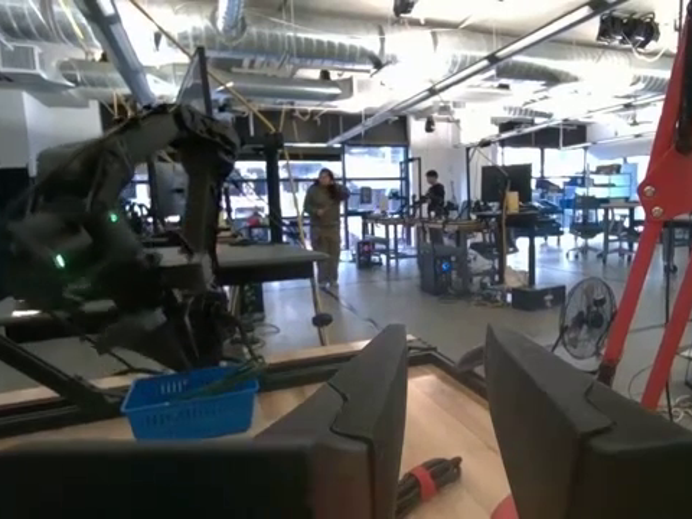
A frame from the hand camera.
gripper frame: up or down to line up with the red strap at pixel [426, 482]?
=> down
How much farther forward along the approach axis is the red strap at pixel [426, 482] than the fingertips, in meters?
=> 0.244
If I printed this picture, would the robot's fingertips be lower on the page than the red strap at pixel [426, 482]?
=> no
